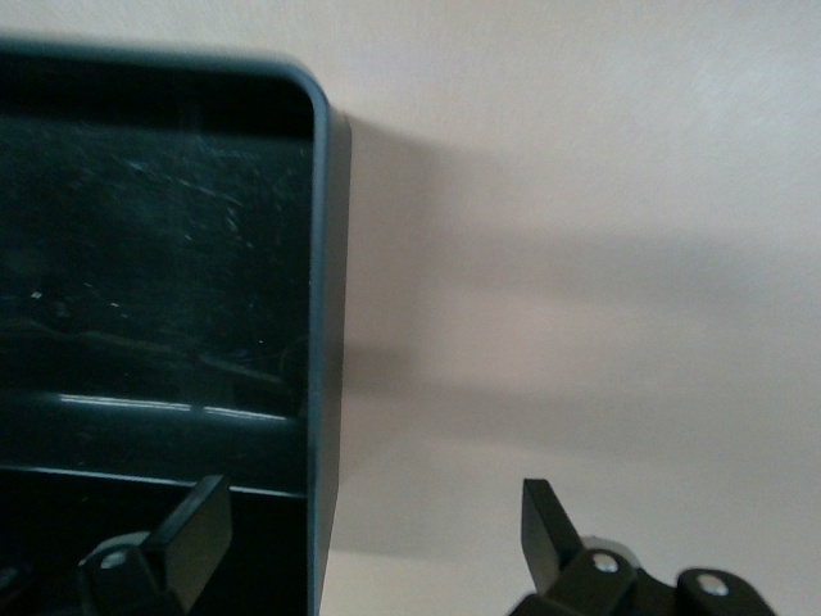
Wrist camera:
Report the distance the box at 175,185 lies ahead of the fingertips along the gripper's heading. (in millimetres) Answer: 91
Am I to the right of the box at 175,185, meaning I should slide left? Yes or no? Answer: Yes
